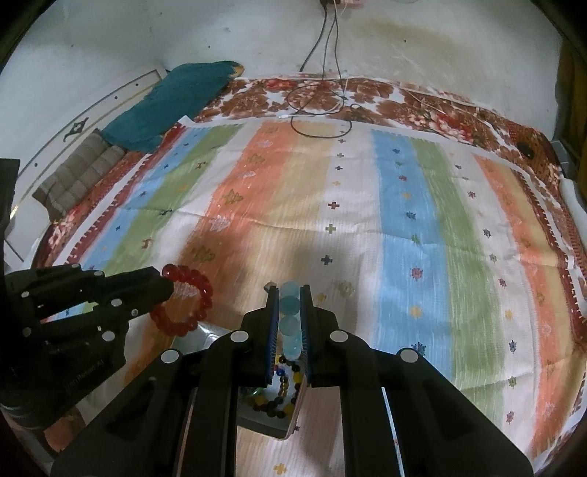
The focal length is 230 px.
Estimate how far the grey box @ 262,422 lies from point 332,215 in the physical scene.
323 mm.
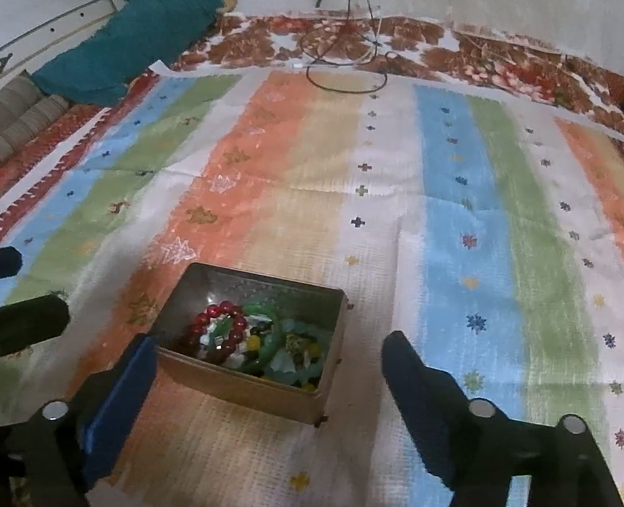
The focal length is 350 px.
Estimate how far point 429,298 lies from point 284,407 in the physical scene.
180 mm.
